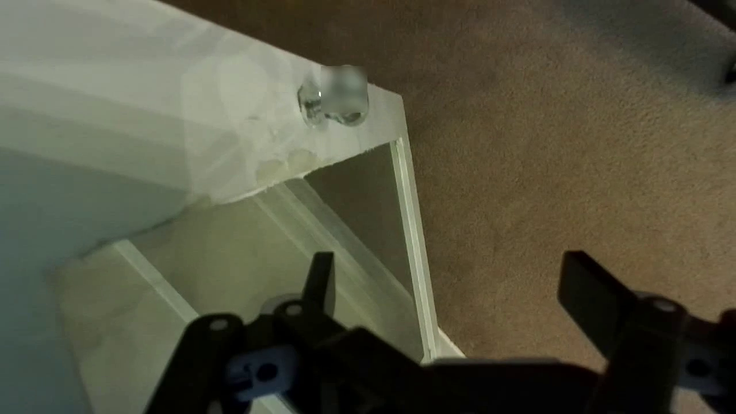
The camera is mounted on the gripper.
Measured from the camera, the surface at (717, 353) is 0.11 m away.
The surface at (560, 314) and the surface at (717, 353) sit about 0.72 m from each other.
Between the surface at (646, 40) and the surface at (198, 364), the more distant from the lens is the surface at (646, 40).
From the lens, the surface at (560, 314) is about 0.76 m away.
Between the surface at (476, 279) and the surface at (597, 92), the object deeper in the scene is the surface at (476, 279).
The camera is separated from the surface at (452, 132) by 0.73 m.
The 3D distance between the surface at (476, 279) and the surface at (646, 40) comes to 0.47 m.
